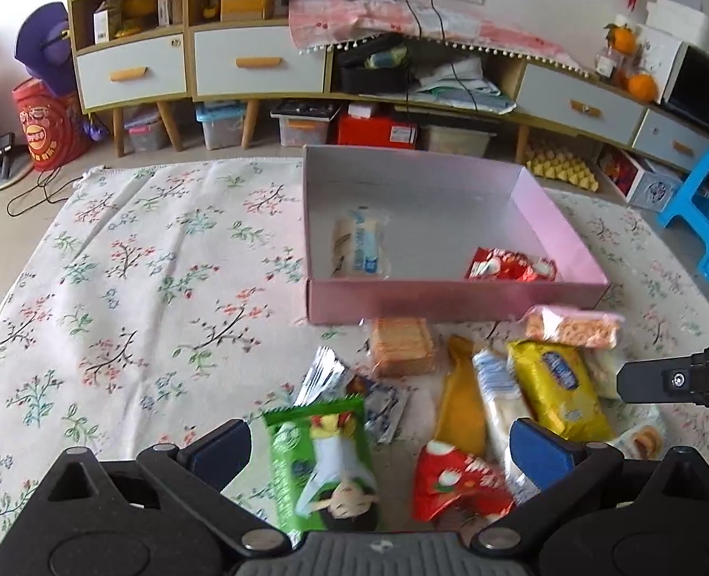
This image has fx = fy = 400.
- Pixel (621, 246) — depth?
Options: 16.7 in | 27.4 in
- 16.7 in
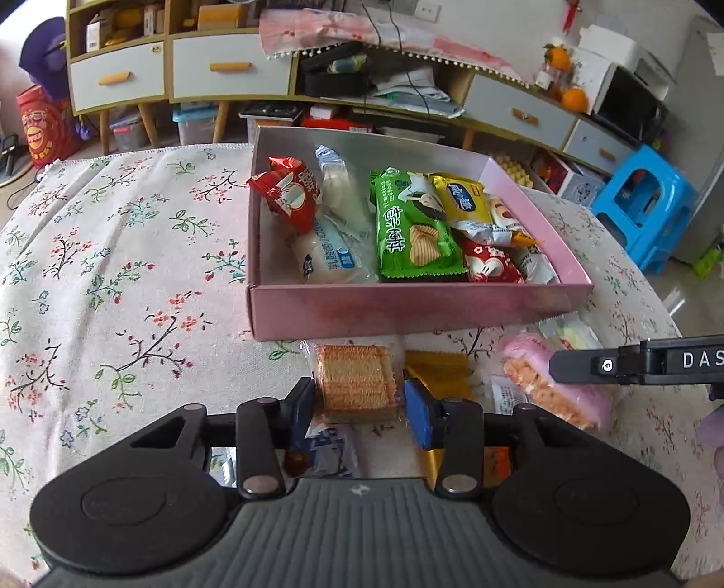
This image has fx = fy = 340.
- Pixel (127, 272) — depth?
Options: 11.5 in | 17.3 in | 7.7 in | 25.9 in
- 7.7 in
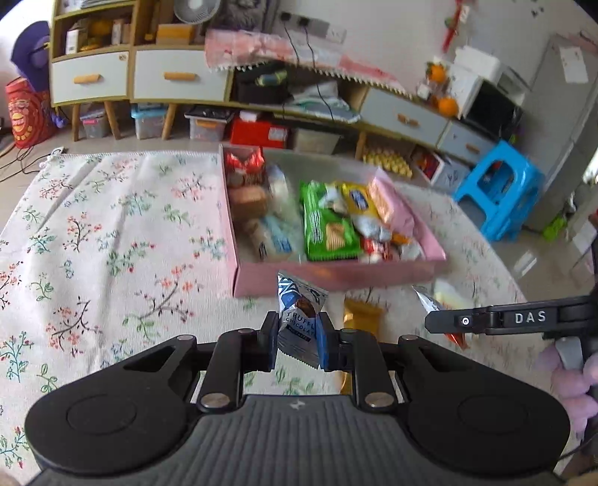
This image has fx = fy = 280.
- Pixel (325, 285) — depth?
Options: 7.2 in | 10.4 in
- 10.4 in
